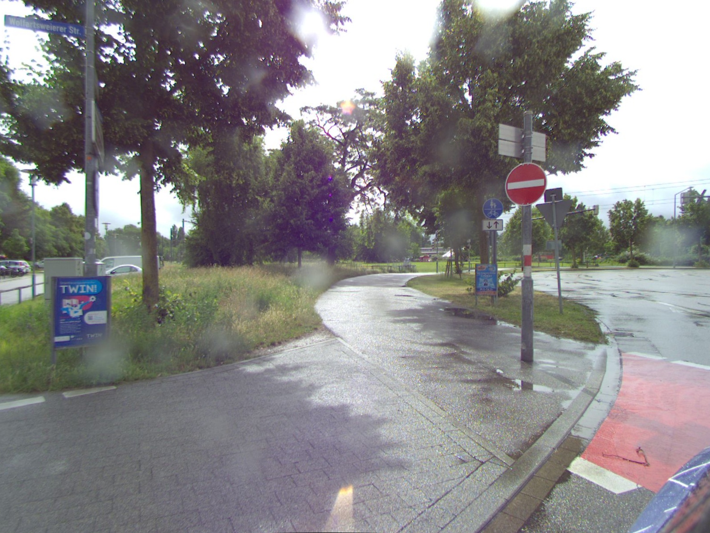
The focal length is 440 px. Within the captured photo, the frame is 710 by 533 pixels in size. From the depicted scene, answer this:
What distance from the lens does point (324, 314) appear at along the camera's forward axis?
34.8 feet

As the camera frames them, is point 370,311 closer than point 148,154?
No

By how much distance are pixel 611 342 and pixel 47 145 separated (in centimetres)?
1093

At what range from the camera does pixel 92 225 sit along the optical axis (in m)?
5.58

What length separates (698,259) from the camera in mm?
72639

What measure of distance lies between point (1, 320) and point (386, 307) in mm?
8875

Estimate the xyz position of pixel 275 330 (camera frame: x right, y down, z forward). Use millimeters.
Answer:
(-1498, 1147, 8193)

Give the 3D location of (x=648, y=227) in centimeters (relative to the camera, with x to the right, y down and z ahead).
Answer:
(3721, -480, 5846)

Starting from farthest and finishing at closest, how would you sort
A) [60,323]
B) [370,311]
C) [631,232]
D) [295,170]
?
1. [631,232]
2. [295,170]
3. [370,311]
4. [60,323]

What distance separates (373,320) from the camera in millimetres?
9784

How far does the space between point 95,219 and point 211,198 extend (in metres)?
28.6

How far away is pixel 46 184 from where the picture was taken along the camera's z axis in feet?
27.5

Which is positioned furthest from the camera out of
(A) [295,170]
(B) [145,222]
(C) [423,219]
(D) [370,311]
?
(C) [423,219]

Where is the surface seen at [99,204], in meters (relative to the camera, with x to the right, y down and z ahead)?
(-3.51, -0.82, 5.83)

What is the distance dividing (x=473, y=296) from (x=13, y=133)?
43.0 ft

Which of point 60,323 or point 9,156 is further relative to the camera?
point 9,156

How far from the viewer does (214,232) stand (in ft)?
99.2

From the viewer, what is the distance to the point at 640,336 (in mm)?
8205

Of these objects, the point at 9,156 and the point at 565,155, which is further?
the point at 565,155

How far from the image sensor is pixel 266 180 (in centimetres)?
2767

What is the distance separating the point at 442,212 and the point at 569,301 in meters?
7.46

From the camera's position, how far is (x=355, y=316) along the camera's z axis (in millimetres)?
10556

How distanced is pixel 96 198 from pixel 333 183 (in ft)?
68.0
